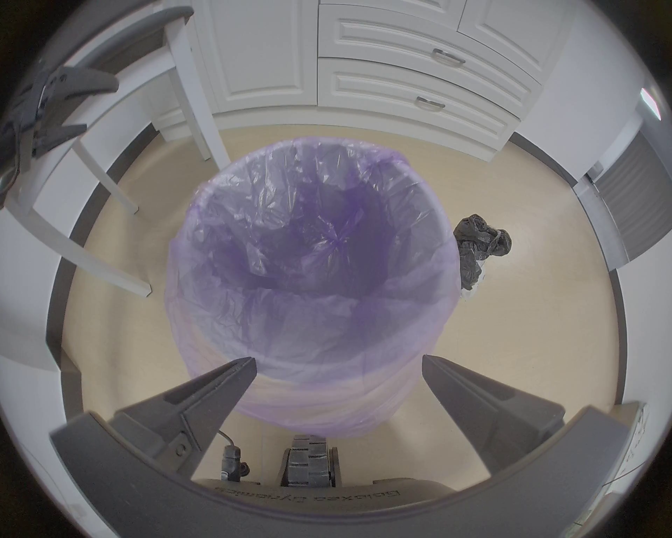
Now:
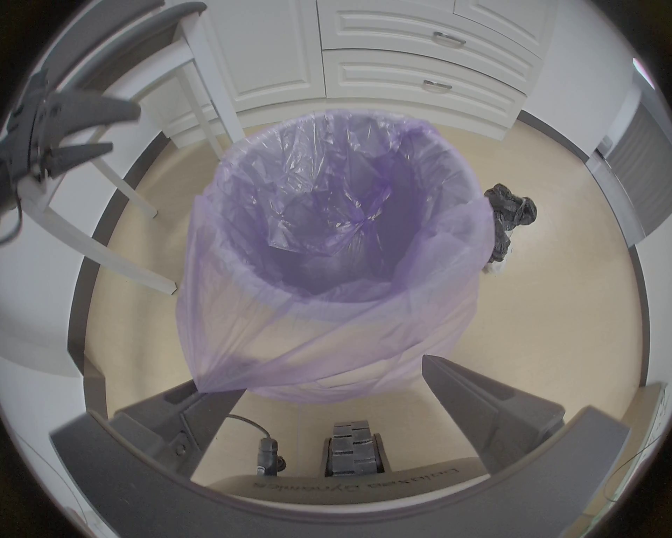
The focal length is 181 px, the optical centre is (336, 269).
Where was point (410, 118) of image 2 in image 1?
[381, 148]
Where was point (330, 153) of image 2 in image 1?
[301, 183]
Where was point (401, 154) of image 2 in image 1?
[371, 184]
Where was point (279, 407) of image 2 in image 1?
[245, 415]
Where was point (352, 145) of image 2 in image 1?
[321, 176]
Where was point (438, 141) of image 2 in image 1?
[407, 173]
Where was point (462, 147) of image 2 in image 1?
[448, 167]
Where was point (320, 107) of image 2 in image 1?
[310, 115]
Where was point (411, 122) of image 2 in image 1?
[382, 152]
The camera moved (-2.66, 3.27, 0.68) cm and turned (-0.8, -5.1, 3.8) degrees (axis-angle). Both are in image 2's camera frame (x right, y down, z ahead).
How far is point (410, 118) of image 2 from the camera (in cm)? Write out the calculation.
Match in image 1: (381, 148)
Lens distortion: too large to triangulate
Estimated depth ≈ 15.6 cm
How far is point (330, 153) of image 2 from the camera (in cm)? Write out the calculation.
Match in image 1: (301, 183)
Lens distortion: too large to triangulate
Estimated depth ≈ 19.4 cm
